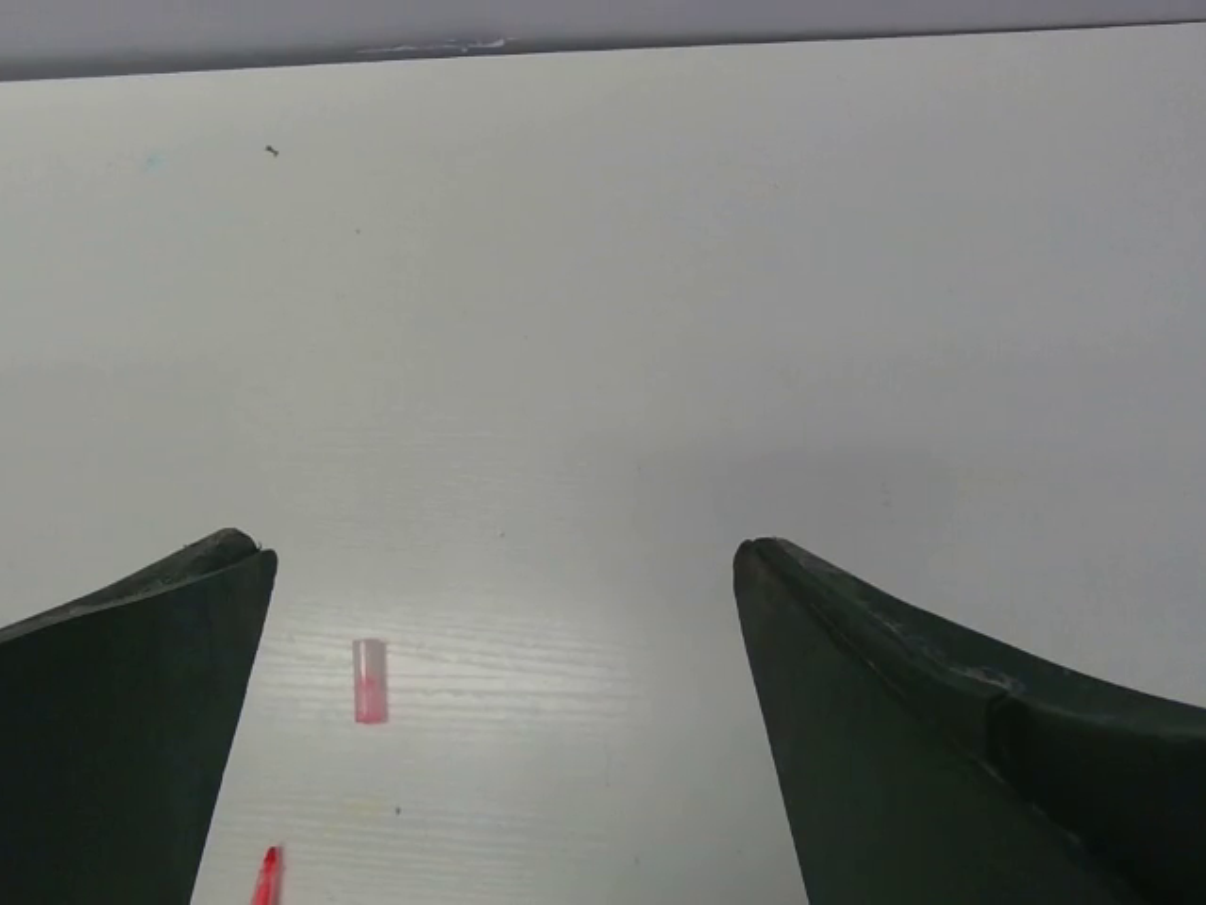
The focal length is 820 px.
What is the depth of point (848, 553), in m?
0.386
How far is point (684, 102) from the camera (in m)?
0.491
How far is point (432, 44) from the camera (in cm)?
53.1
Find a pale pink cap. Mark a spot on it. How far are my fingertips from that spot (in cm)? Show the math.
Where the fingertips would meet: at (500, 549), depth ~ 14.9 cm
Pale pink cap: at (368, 649), depth ~ 40.3 cm
Forward = object depth - fingertip depth = 40.3 - 14.9 = 25.4 cm
Right of the fingertips ~ -7.0 cm
Down from the fingertips ~ 8.1 cm
Straight-line distance = sqrt(forward**2 + right**2 + down**2) = sqrt(25.4**2 + (-7.0)**2 + 8.1**2) = 27.6 cm
